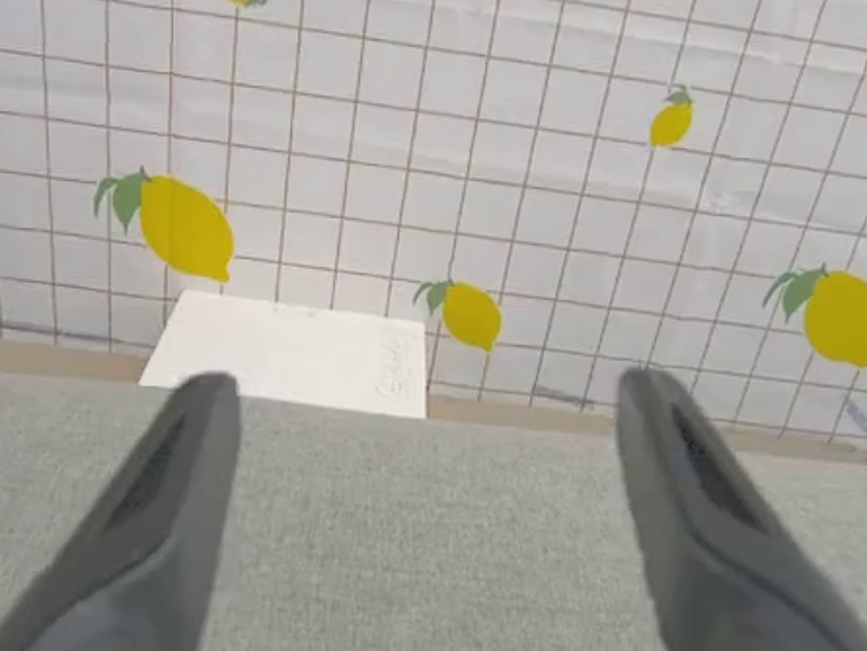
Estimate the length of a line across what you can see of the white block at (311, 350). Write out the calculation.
Physical size ≈ 22.4 cm
Edges: (163, 332), (428, 365)
Apparent size = √((428 − 163)² + (365 − 332)²) = 267 px
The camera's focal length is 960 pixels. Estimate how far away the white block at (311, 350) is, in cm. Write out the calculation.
Distance from the camera = focal length × physical size ÷ apparent size = 960 × 22.4 ÷ 267 = 80.5 cm
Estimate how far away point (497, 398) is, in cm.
91.0
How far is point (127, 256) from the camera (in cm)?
84.9
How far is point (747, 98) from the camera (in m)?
0.773
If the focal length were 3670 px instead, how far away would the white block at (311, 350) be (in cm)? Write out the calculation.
Distance from the camera = focal length × physical size ÷ apparent size = 3670 × 22.4 ÷ 267 = 307.9 cm
